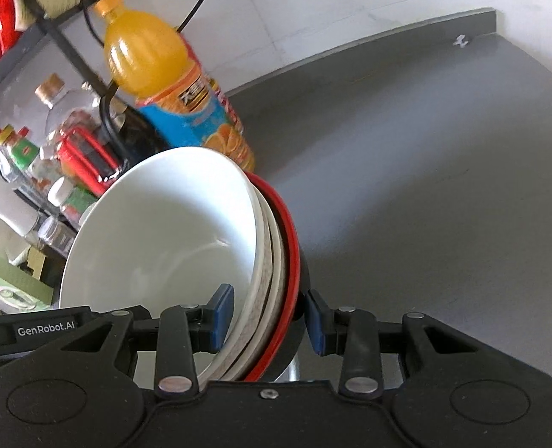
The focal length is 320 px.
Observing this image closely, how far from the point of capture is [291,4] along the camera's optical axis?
38.4 cm

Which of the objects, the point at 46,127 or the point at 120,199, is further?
the point at 46,127

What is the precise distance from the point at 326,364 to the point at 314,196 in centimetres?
19.1

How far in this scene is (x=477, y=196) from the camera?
0.921 ft

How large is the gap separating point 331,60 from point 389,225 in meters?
0.302

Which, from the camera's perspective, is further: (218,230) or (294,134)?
(294,134)

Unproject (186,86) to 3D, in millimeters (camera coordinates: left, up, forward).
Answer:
(93, 143, 298)

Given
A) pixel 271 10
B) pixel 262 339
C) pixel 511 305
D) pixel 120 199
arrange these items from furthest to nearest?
pixel 271 10 > pixel 511 305 > pixel 120 199 > pixel 262 339

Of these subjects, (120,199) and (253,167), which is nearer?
(120,199)

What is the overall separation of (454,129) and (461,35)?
0.242m

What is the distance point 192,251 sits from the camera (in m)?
0.209

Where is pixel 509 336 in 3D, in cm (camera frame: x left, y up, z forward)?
(-19.9, -9.7, 20.2)

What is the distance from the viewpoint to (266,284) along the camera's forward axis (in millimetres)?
121

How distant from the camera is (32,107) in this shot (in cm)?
41.6

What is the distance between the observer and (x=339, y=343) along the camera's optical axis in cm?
9.3

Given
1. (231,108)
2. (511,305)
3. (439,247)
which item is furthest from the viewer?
(231,108)

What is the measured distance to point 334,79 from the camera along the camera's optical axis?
0.476 meters

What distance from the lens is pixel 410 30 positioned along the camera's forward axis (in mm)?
413

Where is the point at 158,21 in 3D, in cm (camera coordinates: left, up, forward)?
(11.9, 20.6, 25.6)

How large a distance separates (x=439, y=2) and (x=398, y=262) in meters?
0.452

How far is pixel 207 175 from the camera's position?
176 mm

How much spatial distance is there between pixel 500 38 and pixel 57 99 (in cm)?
70.1

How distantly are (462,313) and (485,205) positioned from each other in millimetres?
117
